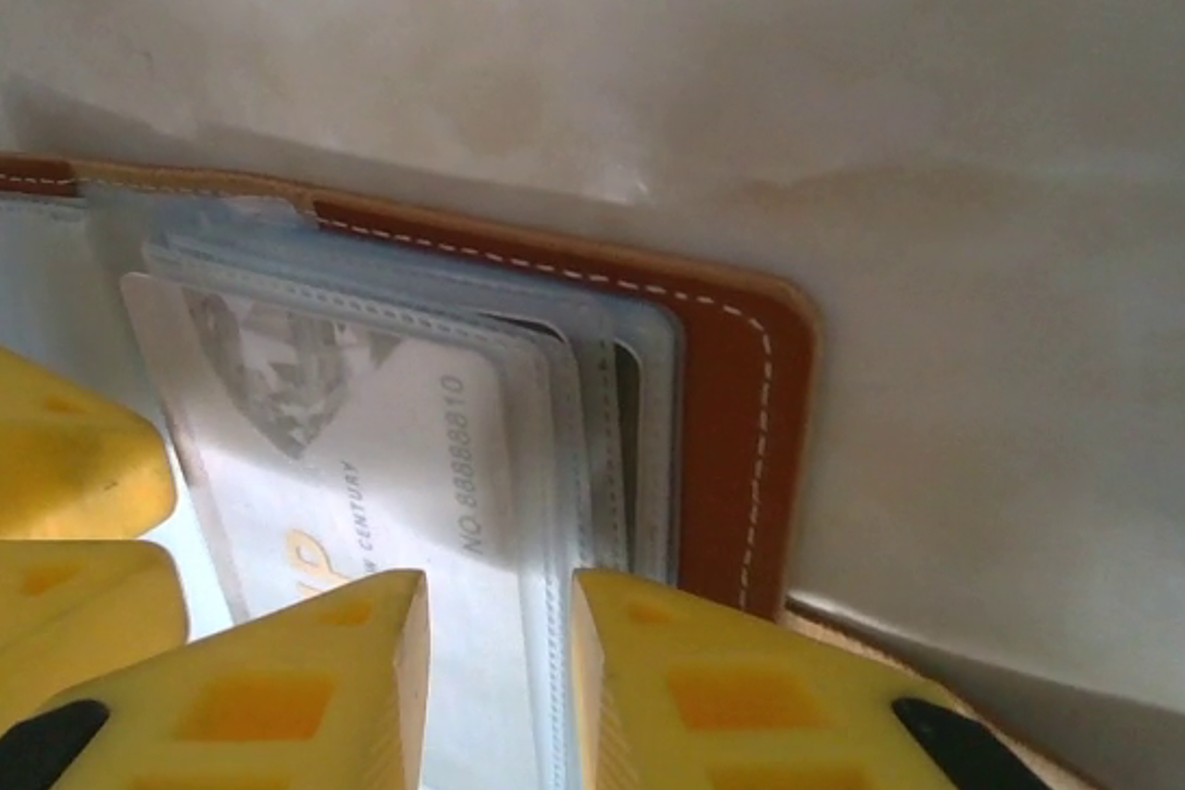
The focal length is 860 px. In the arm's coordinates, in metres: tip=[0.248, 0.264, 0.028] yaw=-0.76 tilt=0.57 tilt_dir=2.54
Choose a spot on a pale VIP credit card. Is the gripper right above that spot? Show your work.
Pale VIP credit card: pixel (344, 449)
Where the gripper would land: (520, 585)
Gap right in the picture ≈ -0.023 m
Gap up in the picture ≈ 0.010 m
Picture right, in the arm's axes = (cos(yaw), sin(yaw)) = (cos(-0.76), sin(-0.76)) = (0.725, -0.689)
Picture up, in the arm's axes = (-sin(yaw), cos(yaw)) = (0.689, 0.725)
Move = gap right · picture right + gap up · picture up = -0.023 · (0.725, -0.689) + 0.010 · (0.689, 0.725) = (-0.010, 0.023) m
New position = tip + move = (0.248, 0.264) + (-0.010, 0.023) = (0.238, 0.287) m
Distance to move = √((-0.010)² + 0.023²) = 0.025 m
Lined up (within 0.02 m)? 0.025 ≥ 0.02, so no
